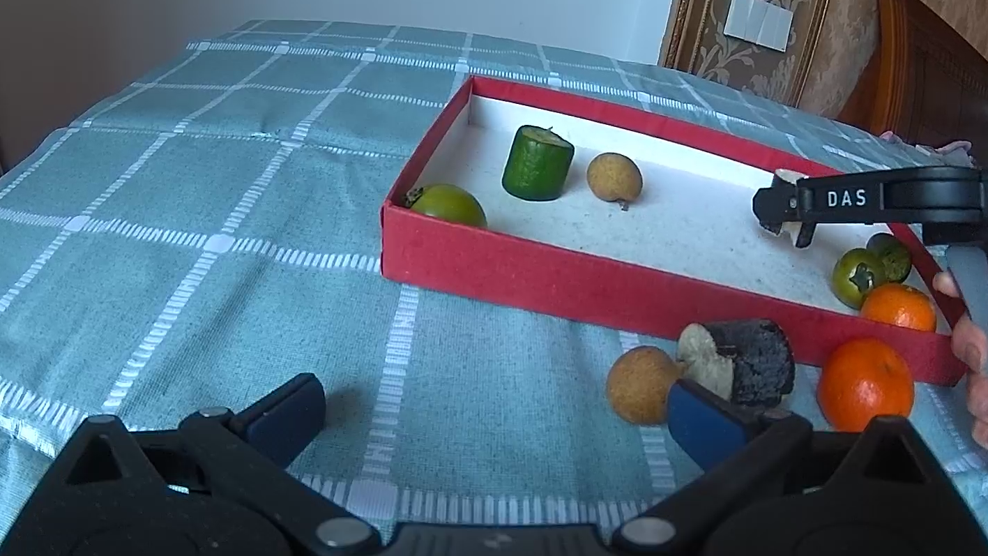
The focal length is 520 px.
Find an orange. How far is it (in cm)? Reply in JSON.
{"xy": [864, 384], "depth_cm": 15.7}
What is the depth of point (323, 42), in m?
0.510
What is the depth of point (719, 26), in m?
0.823
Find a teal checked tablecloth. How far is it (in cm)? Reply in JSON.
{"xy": [185, 204], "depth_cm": 22.7}
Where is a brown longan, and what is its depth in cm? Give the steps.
Pixel: (613, 176)
Opposite edges: (588, 167), (641, 190)
Apparent size = √((641 − 588)² + (190 − 167)²) = 58 px
Actual size ≈ 3.2 cm
Depth = focal length × actual size / apparent size = 520 × 3.2 / 58 = 28.7 cm
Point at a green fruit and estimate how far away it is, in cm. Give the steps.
Pixel: (451, 204)
Opposite edges: (411, 191), (485, 214)
Apparent size = √((485 − 411)² + (214 − 191)²) = 77 px
Actual size ≈ 3.1 cm
Depth = focal length × actual size / apparent size = 520 × 3.1 / 77 = 20.9 cm
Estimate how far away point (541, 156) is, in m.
0.262
